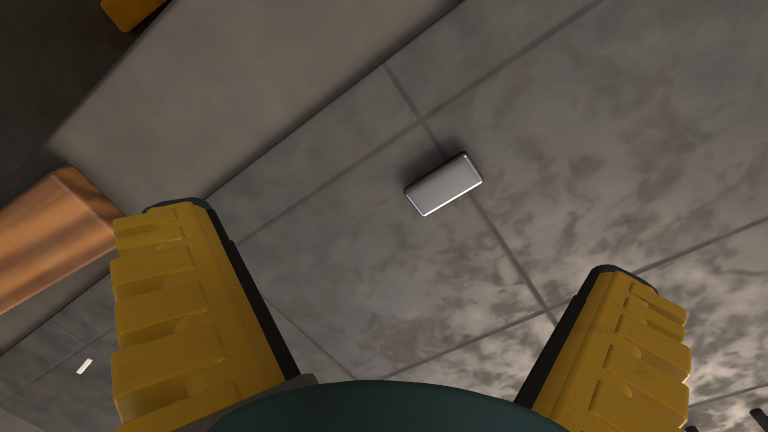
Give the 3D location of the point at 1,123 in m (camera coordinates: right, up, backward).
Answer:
(-1.283, 0.310, -1.218)

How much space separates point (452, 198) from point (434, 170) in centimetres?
3.6

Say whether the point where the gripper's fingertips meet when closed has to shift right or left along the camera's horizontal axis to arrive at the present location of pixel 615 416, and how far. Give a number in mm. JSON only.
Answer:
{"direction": "right", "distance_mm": 36}

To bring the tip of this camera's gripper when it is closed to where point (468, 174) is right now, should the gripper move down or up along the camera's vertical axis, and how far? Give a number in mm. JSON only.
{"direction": "up", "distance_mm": 60}

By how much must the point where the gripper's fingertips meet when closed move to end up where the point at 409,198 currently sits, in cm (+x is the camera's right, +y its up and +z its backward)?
(2.2, 3.6, -26.7)

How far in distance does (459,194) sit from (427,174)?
0.040 metres

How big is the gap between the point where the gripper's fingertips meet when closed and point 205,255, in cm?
5.7

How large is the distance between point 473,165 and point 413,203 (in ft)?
0.239

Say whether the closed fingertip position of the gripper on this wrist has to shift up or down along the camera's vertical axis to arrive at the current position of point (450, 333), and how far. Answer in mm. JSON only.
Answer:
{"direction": "down", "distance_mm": 144}

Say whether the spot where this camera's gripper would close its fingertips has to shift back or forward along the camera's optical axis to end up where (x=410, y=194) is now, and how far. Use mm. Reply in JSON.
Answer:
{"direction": "forward", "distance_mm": 264}

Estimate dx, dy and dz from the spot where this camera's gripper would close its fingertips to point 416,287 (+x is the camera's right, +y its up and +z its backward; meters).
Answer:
(0.037, -0.073, -0.346)

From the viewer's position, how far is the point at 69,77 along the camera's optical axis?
113.0 cm

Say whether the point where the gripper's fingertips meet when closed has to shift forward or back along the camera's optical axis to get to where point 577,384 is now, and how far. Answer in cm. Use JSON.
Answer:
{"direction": "back", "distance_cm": 4.8}

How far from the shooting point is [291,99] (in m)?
0.358

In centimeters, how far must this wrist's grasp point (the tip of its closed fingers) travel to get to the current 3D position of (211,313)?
6.1

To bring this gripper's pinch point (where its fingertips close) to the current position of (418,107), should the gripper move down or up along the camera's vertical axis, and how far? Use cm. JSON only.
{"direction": "up", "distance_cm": 12.2}

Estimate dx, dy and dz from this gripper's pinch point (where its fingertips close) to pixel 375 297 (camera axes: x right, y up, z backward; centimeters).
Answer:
(-1.6, -8.9, -35.8)

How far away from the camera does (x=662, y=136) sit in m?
0.352

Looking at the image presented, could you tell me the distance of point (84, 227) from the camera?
16.13 inches

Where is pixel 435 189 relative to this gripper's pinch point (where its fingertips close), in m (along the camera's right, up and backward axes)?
(0.049, 0.045, -0.260)
